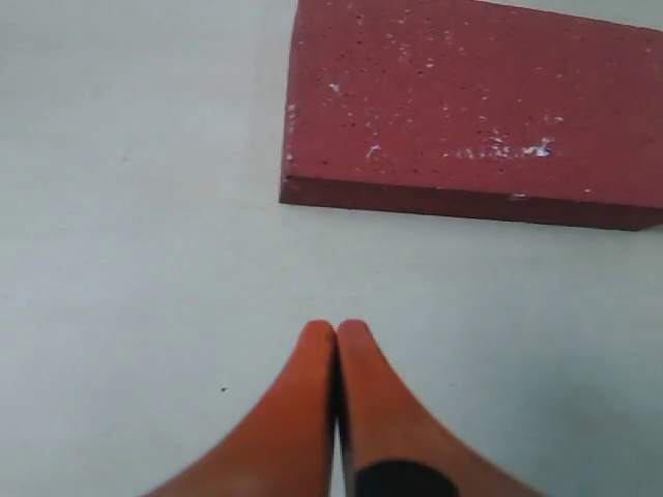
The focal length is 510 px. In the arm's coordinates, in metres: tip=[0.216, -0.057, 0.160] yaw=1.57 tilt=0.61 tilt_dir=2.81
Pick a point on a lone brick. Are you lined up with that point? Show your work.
Lone brick: pixel (477, 109)
Going straight down, the gripper lands at: (265, 347)
Offset right in the picture ~ 0.109 m
Offset up in the picture ~ 0.130 m
Picture right, in the arm's axes = (cos(yaw), sin(yaw)) = (cos(1.57), sin(1.57)) = (0.001, 1.000)
Picture up, in the arm's axes = (-sin(yaw), cos(yaw)) = (-1.000, 0.001)
Move = offset right * picture right + offset up * picture up = 0.109 * (0.001, 1.000) + 0.130 * (-1.000, 0.001) = (-0.130, 0.109) m
New position = tip + move = (0.216, -0.057) + (-0.130, 0.109) = (0.086, 0.052) m
Distance to move = sqrt((-0.130)**2 + 0.109**2) = 0.170 m
Lined up (within 0.02 m)? 0.170 >= 0.02, so no
